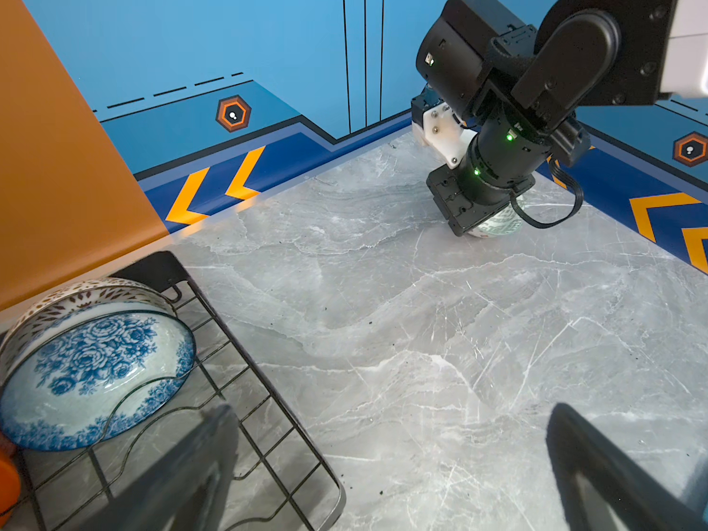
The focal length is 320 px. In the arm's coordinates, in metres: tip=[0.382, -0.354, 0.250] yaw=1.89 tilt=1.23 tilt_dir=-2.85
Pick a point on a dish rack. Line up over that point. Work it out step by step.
Dish rack: at (287, 492)
Where the gripper would land: (371, 516)
Gap right in the image ≈ -0.069 m
Gap up in the image ≈ 0.013 m
Image right, in the arm's axes = (cos(yaw), sin(yaw)) = (cos(1.89), sin(1.89)) = (-0.314, 0.949)
Image up, in the arm's axes = (-sin(yaw), cos(yaw)) = (-0.949, -0.314)
Move = gap right × image right + gap up × image up = -0.069 × (-0.314, 0.949) + 0.013 × (-0.949, -0.314) = (0.009, -0.070) m
Target = tip + move = (0.382, -0.354) + (0.009, -0.070) = (0.391, -0.424) m
Length of the move = √(0.009² + (-0.070)²) = 0.071 m
Lined up before moving (within 0.02 m)? 0.071 ≥ 0.02, so no
